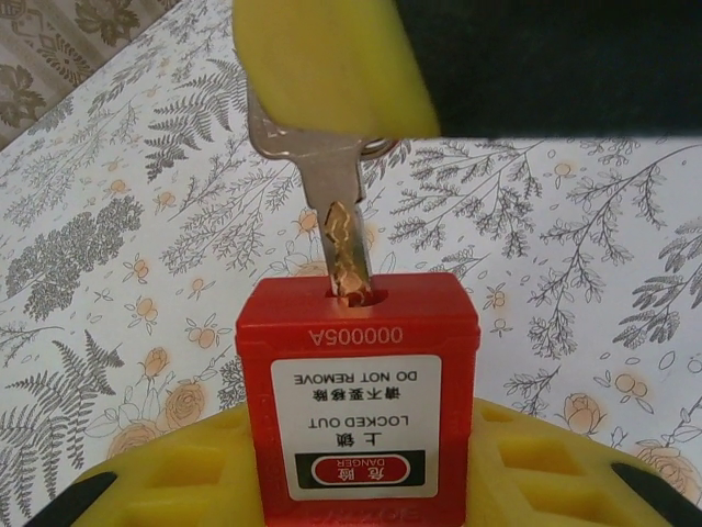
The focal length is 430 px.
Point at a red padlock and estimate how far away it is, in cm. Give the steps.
Position in the image: (359, 392)
Edges: (248, 400), (472, 400)
Span in pixels = 472 - 248 = 224 px
Actual span ~ 3.6 cm
Depth = focal length * actual span / span in pixels = 430 * 3.6 / 224 = 6.9 cm
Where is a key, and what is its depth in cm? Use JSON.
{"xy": [327, 158], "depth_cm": 6.3}
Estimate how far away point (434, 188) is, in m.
0.284
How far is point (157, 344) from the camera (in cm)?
28.8
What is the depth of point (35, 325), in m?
0.324
